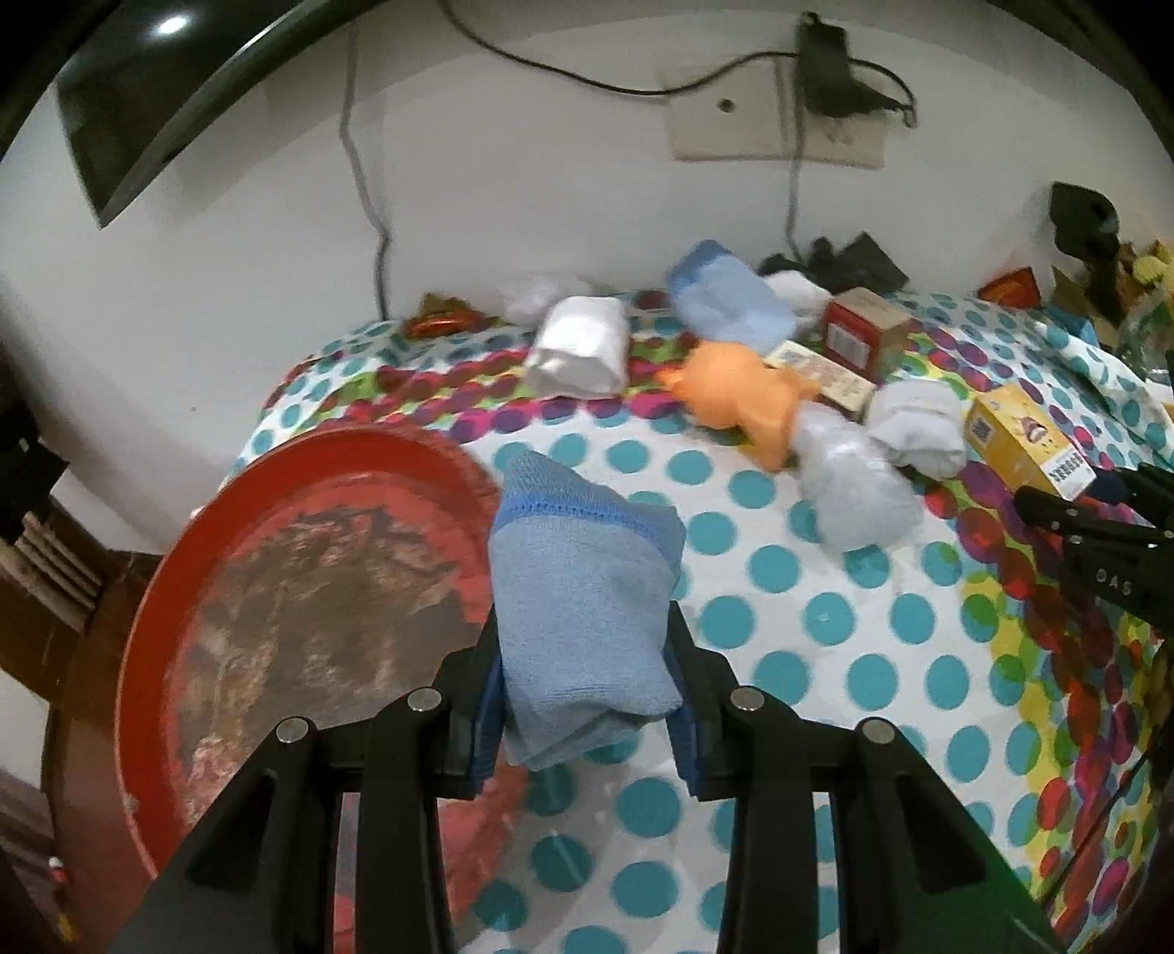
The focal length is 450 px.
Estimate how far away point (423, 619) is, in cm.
20.9
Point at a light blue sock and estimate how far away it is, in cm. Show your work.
Location: (585, 568)
Endpoints: (496, 610), (667, 613)
Size in the image = √((667 − 496)² + (613 − 610)²) = 171 px
Real size ≈ 4.0 cm
Depth = focal length × real size ÷ size in the image = 450 × 4.0 ÷ 171 = 10.5 cm
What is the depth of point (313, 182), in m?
0.278
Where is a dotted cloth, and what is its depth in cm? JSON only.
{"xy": [952, 634], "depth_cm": 14.5}
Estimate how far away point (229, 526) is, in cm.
27.1
